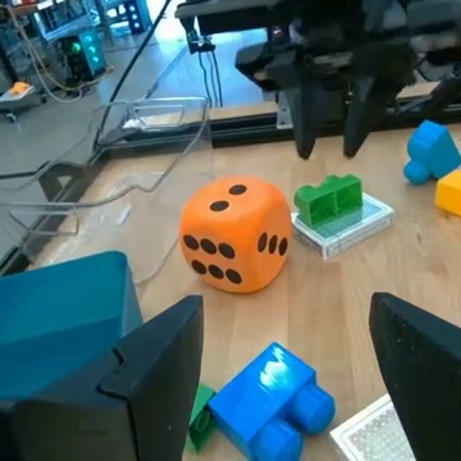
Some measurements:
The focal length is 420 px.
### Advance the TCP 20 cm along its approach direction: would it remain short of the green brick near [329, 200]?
Yes

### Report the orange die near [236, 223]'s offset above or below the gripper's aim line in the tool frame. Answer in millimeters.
The gripper's vertical error to the orange die near [236, 223], expressed in its own frame, is 52 mm down.

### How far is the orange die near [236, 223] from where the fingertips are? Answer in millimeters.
The separation between the fingertips and the orange die near [236, 223] measures 231 mm.

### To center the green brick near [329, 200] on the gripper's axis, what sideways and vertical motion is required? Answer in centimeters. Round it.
To center the green brick near [329, 200] on the tool axis, the gripper moves 7 cm to the right and 5 cm down.

